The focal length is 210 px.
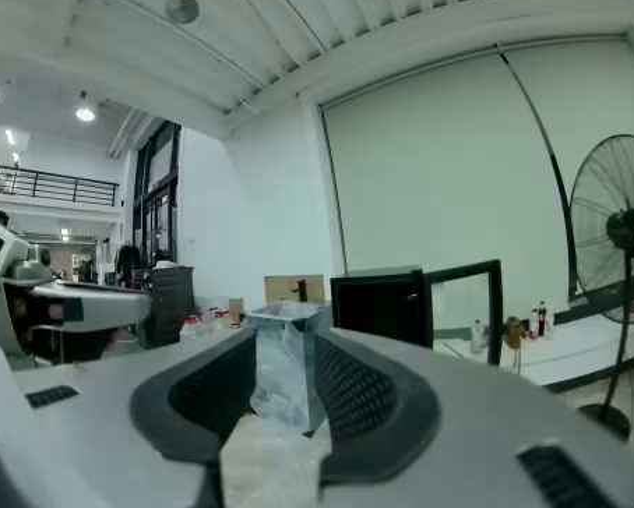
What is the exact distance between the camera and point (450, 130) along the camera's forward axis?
50.84 inches

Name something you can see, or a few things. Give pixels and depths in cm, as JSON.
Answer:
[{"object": "fridge", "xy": [381, 303], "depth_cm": 86.1}]

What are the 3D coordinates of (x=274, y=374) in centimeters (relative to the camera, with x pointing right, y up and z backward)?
(-24.1, -75.0, -121.4)

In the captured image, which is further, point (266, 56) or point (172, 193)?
point (172, 193)

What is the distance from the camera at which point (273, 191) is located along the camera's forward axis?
179.3cm

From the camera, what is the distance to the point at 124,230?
3.881 meters

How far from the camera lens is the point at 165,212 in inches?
128.08

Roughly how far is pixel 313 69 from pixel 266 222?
146.2 cm

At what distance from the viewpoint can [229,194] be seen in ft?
6.721

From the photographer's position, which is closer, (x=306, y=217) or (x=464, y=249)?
(x=464, y=249)

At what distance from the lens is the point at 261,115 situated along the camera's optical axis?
1.816m

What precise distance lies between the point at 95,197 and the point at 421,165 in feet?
23.792

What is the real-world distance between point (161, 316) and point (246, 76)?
7.818ft

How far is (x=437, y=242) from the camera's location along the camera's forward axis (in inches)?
55.83

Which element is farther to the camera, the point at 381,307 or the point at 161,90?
the point at 161,90

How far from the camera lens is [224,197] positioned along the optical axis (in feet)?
6.843

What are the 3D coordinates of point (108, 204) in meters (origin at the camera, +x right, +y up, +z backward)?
(-5.812, 1.224, -4.090)

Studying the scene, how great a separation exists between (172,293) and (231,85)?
2.137 metres
